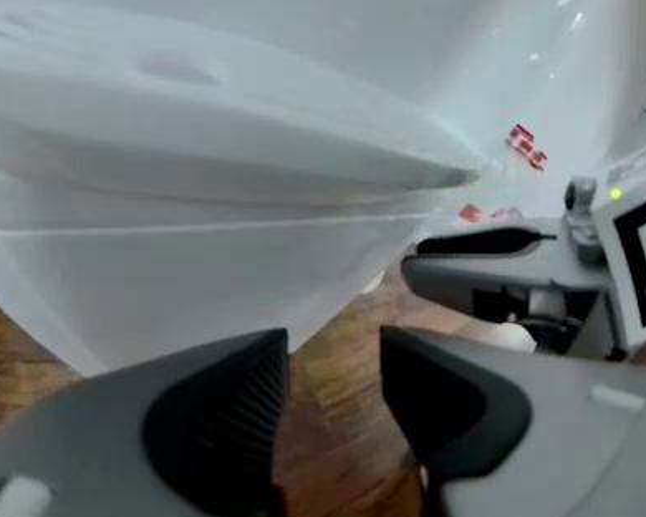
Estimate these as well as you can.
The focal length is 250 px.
I'm trying to tell which is farther from the camera, pixel (x=380, y=48) or pixel (x=431, y=125). Return JSON.
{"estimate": "pixel (x=431, y=125)"}
I'm trying to tell which is farther from the camera, pixel (x=381, y=38) or pixel (x=373, y=383). Return JSON.
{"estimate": "pixel (x=373, y=383)"}
I'm trying to tell which is farther from the camera, pixel (x=298, y=380) or pixel (x=386, y=63). Return JSON.
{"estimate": "pixel (x=298, y=380)"}
Can you estimate how far pixel (x=373, y=383) is from pixel (x=298, y=380), in m? Return JSON.
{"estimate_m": 0.157}
